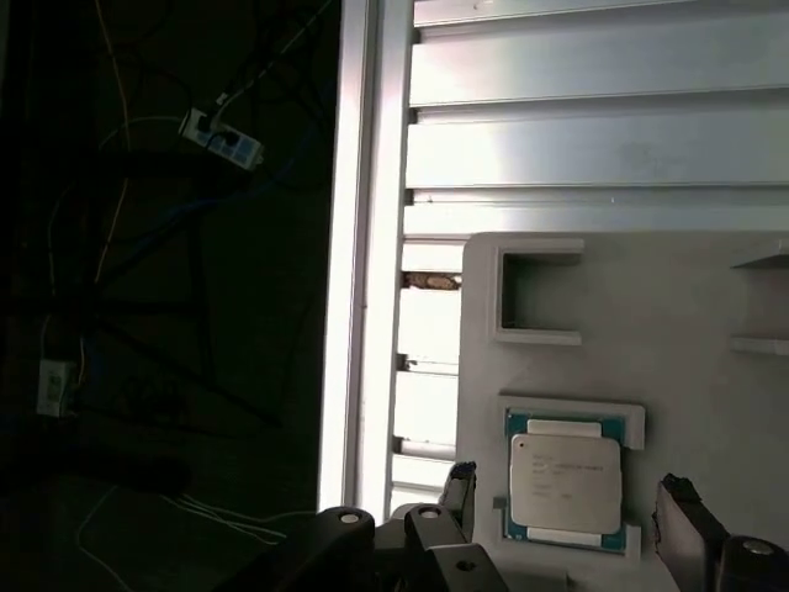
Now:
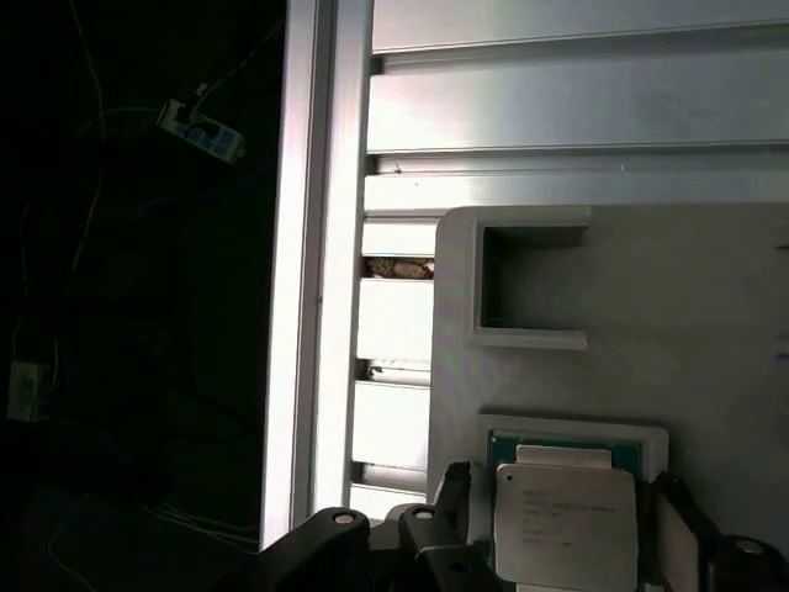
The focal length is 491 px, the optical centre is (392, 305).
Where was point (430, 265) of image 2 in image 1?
[457, 278]
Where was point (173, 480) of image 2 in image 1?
[195, 473]
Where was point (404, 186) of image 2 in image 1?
[436, 215]
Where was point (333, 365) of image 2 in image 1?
[378, 359]
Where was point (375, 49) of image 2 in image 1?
[411, 103]
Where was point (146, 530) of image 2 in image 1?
[169, 521]
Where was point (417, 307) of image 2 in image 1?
[447, 312]
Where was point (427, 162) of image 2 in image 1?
[454, 195]
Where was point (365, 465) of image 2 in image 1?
[403, 440]
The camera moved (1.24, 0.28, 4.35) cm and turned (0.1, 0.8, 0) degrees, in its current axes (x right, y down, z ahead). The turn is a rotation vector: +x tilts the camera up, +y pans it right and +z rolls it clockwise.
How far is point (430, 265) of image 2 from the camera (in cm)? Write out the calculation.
In image 1: (457, 278)
Lens distortion: small
Corrected for the turn = (457, 278) rotated by (-0.1, -0.8, 0) degrees = (450, 279)
Disparity in x = 450 - 430 = 20 px
Pixels from centre = 450 - 392 = 58 px
Depth = (focal length * move right - pixels from centre * move ahead) / disparity = (491 * 1.24 - 58 * 4.35) / 20 = (608.84 - 252.3) / 20 = 356.54 / 20 = 17.8 cm
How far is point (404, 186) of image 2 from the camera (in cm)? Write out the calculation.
In image 1: (436, 215)
Lens distortion: small
Corrected for the turn = (436, 215) rotated by (-0.1, -0.8, 0) degrees = (429, 216)
Disparity in y = 216 - 186 = 30 px
Pixels from centre = 216 - 305 = -89 px
Depth = (focal length * move down - pixels from centre * move ahead) / disparity = (491 * 0.28 - (-89) * 4.35) / 30 = (137.48 - (-387.15)) / 30 = 524.63 / 30 = 17.5 cm
